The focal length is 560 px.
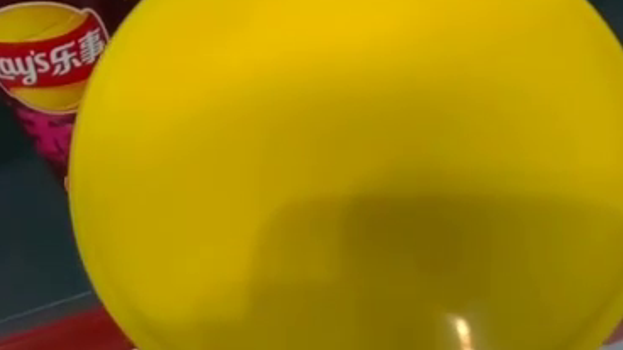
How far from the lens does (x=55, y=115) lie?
233 mm

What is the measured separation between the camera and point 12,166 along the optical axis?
0.419 metres

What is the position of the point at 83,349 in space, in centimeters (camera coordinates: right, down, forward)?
(-14.3, 10.9, 33.6)

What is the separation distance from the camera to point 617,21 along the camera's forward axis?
0.476m

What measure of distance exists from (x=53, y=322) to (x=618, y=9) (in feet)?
1.644

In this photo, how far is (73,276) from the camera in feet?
1.130

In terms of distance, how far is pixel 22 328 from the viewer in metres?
0.324

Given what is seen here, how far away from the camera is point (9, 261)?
0.358 meters

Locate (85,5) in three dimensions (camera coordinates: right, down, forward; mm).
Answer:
(-84, -62, 211)

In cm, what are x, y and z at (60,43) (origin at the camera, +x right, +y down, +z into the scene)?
(-9.4, -4.9, 21.1)

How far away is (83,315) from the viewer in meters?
0.329

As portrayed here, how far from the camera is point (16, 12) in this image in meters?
0.199

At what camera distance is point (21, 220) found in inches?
15.02
